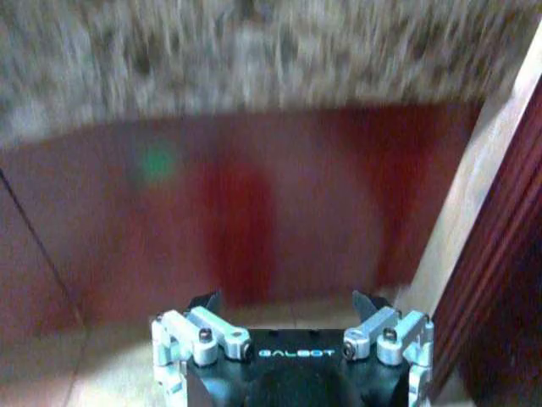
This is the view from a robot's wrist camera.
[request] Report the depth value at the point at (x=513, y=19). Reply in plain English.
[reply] From where the picture was taken, the point at (x=513, y=19) is about 37.4 centimetres away.
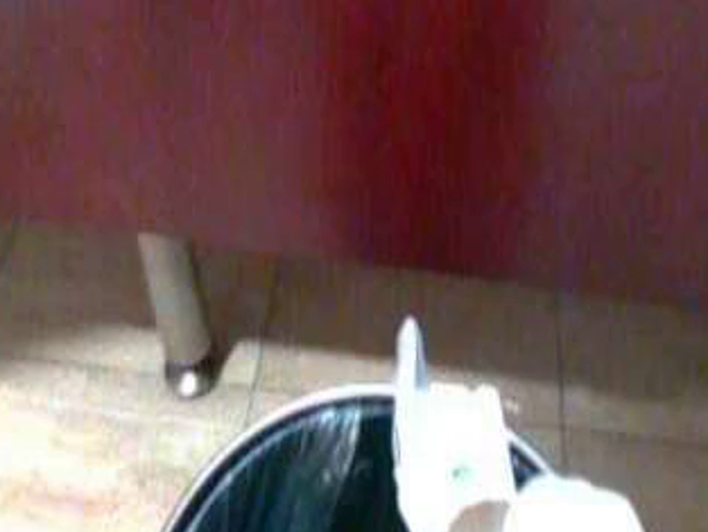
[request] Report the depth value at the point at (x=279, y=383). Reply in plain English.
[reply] From where the picture was taken, the point at (x=279, y=383) is about 74.7 centimetres away.
